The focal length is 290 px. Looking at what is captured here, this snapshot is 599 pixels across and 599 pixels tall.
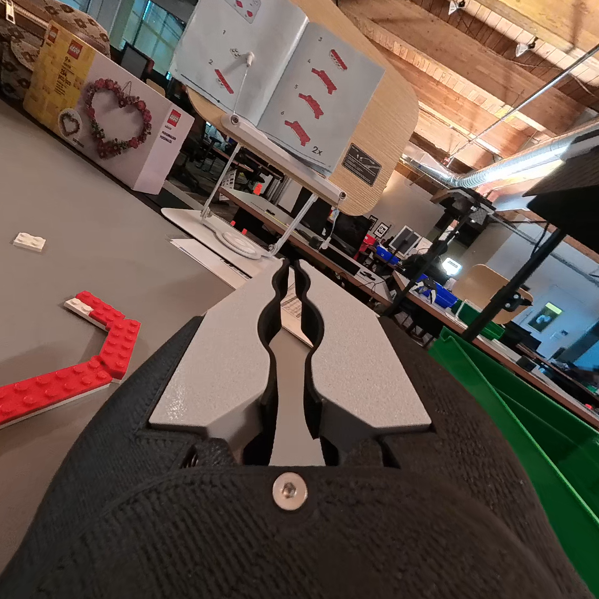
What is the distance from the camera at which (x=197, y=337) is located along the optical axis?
8.8 centimetres

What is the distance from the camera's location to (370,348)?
8.5cm

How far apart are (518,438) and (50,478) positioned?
0.24 metres

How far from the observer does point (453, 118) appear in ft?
15.68

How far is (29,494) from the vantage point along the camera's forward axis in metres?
0.11

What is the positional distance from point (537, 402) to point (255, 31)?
58.1 centimetres

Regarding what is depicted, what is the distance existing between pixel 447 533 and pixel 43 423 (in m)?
0.16

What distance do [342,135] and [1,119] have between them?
0.47 metres

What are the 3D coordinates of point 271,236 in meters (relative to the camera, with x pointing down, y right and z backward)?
(-0.404, -0.178, -1.822)

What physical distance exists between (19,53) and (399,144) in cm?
63.5

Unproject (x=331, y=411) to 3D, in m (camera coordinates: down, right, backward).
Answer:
(0.026, 0.007, -0.070)

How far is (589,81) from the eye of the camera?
10.298ft

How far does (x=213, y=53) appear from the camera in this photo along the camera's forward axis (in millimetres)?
359

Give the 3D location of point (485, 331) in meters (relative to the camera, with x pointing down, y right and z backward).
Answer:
(0.190, 1.157, -1.868)

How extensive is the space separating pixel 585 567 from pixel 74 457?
18.8 cm

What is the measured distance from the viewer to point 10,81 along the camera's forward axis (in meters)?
0.46

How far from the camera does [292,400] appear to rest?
24.9 cm

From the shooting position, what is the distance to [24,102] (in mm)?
448
